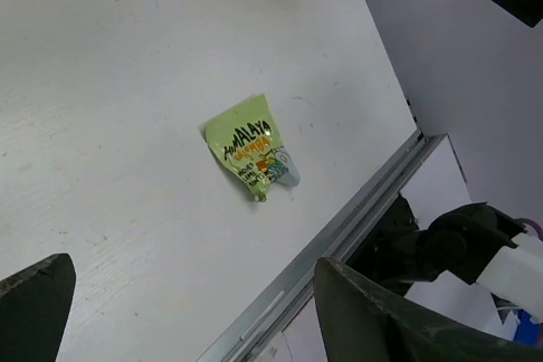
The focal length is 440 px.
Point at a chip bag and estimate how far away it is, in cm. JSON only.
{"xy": [244, 139], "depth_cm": 44.1}
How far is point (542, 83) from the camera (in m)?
0.589
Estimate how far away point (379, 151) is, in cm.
59.6
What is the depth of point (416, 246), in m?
0.495
